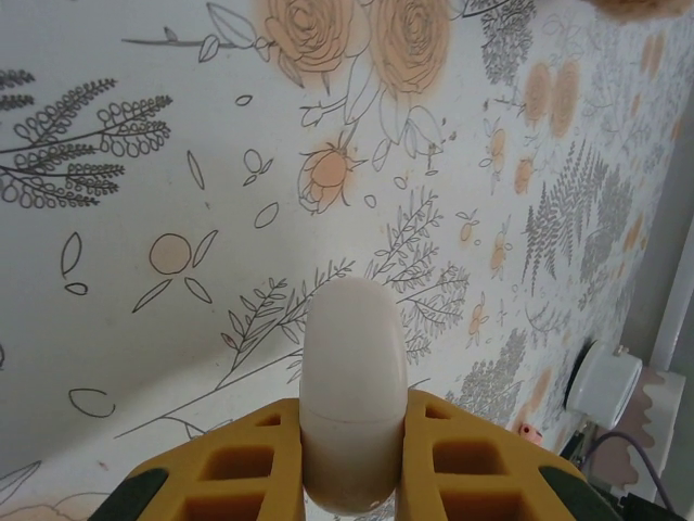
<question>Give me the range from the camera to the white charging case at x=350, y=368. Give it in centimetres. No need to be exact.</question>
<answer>8</answer>
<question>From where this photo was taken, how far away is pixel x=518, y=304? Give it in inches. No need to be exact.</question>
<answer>10</answer>
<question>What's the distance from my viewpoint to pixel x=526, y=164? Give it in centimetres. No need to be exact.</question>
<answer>22</answer>
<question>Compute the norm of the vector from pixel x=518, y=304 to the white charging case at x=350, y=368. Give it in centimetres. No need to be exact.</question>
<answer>22</answer>
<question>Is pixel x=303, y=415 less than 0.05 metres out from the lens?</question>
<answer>No.</answer>
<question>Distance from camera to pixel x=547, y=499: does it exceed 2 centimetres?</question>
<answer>Yes.</answer>
